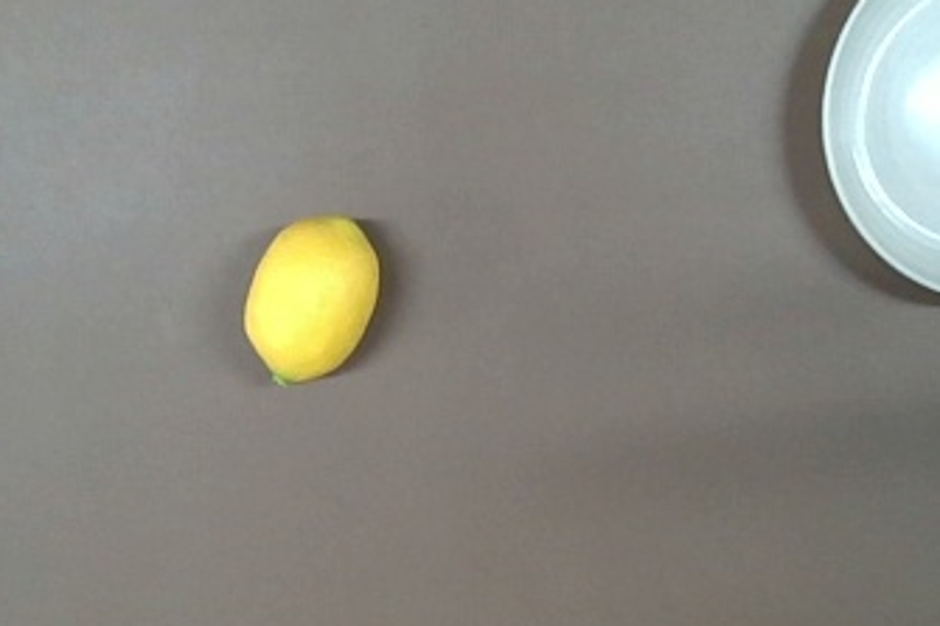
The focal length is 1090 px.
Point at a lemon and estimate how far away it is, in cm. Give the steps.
Position in the image: (315, 284)
Edge pixels: (311, 217), (311, 377)
Size in pixels = 377 - 217 = 160 px
Real size ~ 8.0 cm
Depth = focal length * real size / size in pixels = 1090 * 8.0 / 160 = 54.5 cm
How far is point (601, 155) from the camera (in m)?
0.580
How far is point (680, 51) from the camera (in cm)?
57.2
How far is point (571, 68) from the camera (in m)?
0.574
